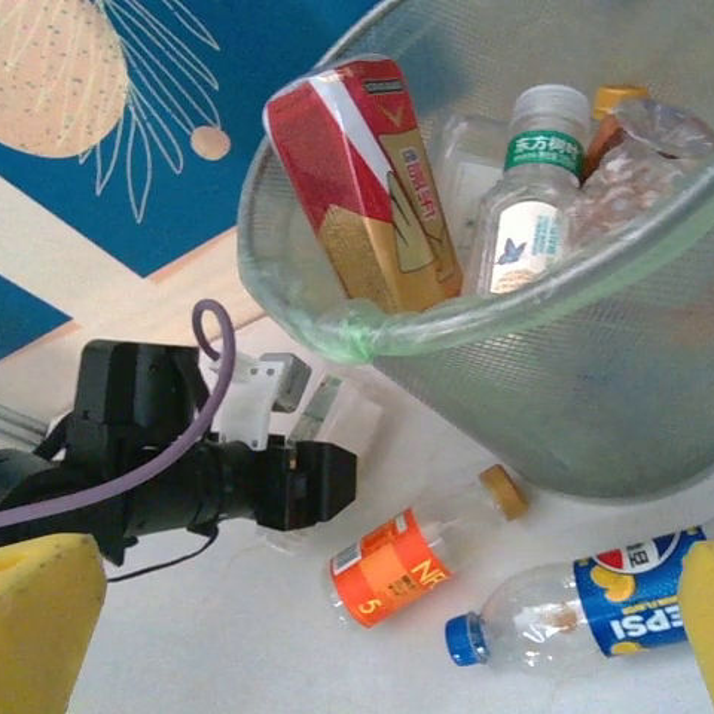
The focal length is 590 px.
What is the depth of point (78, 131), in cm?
51.9
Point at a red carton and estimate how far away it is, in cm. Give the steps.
Pixel: (363, 179)
Endpoints: (303, 211), (430, 172)
Span in pixels = sqrt((430 - 303)**2 + (211 - 172)**2) = 133 px
True span ~ 7.0 cm
Distance from the camera = focal length * true span / span in pixels = 590 * 7.0 / 133 = 31.1 cm
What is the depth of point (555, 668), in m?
0.377
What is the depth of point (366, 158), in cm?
28.2
